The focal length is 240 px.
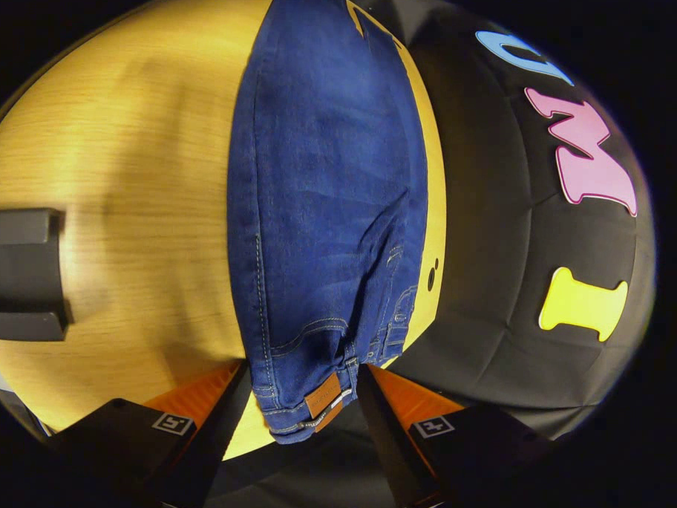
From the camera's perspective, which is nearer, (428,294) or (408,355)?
(428,294)

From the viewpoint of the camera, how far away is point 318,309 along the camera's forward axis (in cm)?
13.5

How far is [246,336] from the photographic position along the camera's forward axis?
4.06 inches

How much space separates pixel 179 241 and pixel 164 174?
32 mm

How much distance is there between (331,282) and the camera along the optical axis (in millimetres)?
144

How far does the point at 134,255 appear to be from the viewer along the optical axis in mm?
63

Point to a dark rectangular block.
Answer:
[8,272]

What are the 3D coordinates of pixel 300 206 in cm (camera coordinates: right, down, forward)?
(-1.9, -2.8, 12.0)

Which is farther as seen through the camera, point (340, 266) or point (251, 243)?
point (340, 266)

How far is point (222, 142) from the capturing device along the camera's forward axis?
8.6cm

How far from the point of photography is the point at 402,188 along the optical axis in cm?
21.2

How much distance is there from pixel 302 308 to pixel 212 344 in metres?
0.052

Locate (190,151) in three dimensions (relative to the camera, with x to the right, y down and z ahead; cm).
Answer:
(-5.9, -5.0, 7.6)

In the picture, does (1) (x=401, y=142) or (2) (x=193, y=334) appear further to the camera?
(1) (x=401, y=142)

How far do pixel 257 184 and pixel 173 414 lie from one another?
0.380ft

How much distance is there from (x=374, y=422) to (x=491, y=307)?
522 mm

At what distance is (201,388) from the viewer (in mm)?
76

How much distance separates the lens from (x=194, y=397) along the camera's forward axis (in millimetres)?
68
